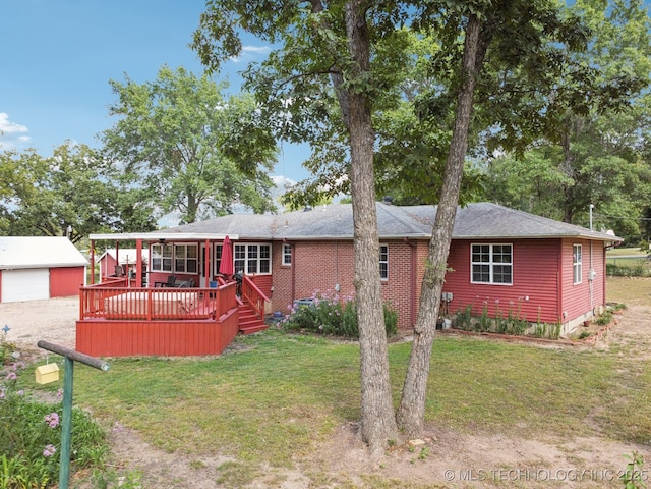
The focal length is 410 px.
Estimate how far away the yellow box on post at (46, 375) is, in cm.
313.5
